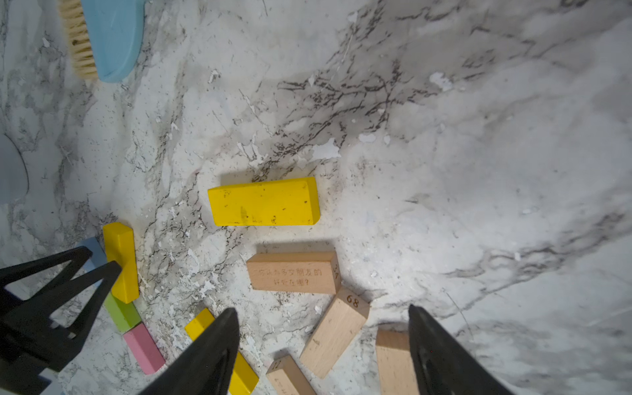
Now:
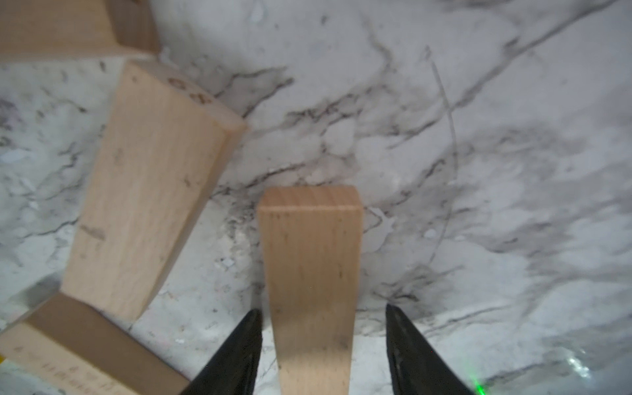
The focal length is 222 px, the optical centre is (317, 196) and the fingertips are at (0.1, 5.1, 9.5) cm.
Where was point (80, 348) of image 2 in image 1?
[295, 385]
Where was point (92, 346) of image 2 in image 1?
[298, 385]
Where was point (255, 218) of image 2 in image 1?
[372, 341]
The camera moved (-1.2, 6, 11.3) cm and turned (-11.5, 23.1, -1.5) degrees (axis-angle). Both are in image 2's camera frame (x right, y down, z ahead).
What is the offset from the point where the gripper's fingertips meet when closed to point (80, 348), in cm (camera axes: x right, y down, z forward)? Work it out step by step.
In image 1: (295, 385)
Lens distortion: small
With the camera's turn undone = (295, 385) rotated by (11.5, -23.1, 1.5) degrees = (201, 334)
Shift in x = 201 - 80 = 121 px
Pixels from centre = 201 - 317 = -116 px
Depth = (focal length * move right - pixels from centre * move ahead) / shift = (222 * (-1.2) - (-116) * 11.3) / 121 = (-266.4 - (-1310.8)) / 121 = 1044.4 / 121 = 8.6 cm
Right of the camera ≈ -9.2 cm
Down from the camera ≈ 5.5 cm
Offset = (right, down, depth) - fingertips = (-9.2, 5.5, 8.6) - (0.1, 5.1, 9.5) = (-9.3, 0.4, -0.9) cm
Between the fingers? no
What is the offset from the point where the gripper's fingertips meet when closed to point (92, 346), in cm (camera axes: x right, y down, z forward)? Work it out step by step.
In image 1: (298, 385)
Lens distortion: small
With the camera's turn undone = (298, 385) rotated by (11.5, -23.1, 1.5) degrees = (204, 333)
Shift in x = 204 - 92 = 112 px
Pixels from centre = 204 - 317 = -113 px
Depth = (focal length * move right - pixels from centre * move ahead) / shift = (222 * (-1.2) - (-113) * 11.3) / 112 = (-266.4 - (-1276.9)) / 112 = 1010.5 / 112 = 9.0 cm
Right of the camera ≈ -9.2 cm
Down from the camera ≈ 5.7 cm
Offset = (right, down, depth) - fingertips = (-9.2, 5.7, 9.0) - (0.1, 5.1, 9.5) = (-9.3, 0.6, -0.5) cm
Between the fingers? no
